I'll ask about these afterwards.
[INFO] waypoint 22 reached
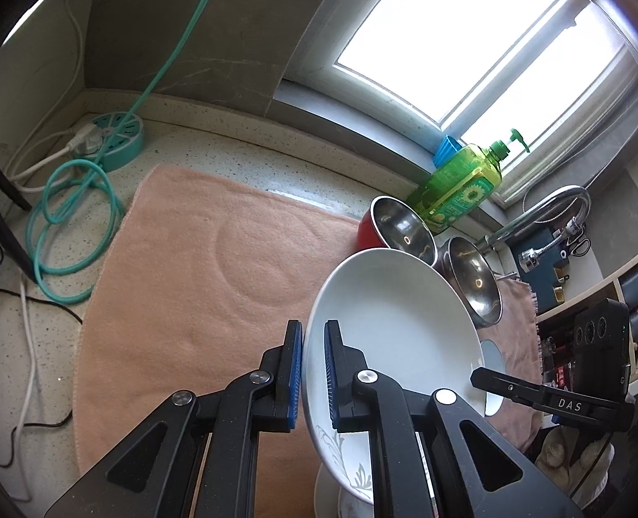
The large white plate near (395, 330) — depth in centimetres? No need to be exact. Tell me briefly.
Close to 18 cm.
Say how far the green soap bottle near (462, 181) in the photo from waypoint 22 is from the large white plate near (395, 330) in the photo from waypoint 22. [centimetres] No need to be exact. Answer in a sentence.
It's about 32 cm.
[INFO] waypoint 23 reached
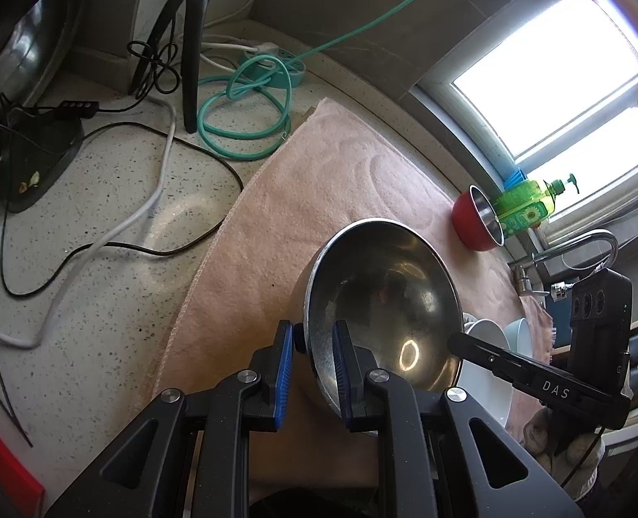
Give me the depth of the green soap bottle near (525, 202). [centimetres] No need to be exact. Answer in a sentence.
The camera is 39 cm from the green soap bottle near (525, 202).
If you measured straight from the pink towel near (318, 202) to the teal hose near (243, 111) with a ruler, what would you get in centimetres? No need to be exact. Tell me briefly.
roughly 17 cm
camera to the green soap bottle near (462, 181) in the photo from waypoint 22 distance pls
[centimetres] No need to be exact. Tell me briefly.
Maybe 36 cm.
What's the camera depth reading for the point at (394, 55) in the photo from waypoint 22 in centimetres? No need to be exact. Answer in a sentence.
I'd say 36 cm.
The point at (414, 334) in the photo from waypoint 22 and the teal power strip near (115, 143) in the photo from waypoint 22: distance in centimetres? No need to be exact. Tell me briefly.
About 40 cm.
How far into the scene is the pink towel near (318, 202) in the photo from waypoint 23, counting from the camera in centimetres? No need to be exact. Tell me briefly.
Depth: 23 cm.
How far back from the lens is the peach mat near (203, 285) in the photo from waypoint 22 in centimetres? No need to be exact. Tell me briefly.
21 cm from the camera.
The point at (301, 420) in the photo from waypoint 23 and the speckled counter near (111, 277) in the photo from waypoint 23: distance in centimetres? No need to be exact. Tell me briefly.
Close to 18 cm.
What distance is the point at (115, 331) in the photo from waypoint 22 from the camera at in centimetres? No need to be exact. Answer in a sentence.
The point at (115, 331) in the photo from waypoint 22 sits about 15 cm away.
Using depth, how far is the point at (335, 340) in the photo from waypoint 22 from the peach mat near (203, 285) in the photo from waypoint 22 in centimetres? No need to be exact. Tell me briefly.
About 15 cm apart.
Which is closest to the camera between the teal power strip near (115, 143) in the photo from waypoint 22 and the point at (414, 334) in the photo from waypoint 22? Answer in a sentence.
I'd say the point at (414, 334) in the photo from waypoint 22.
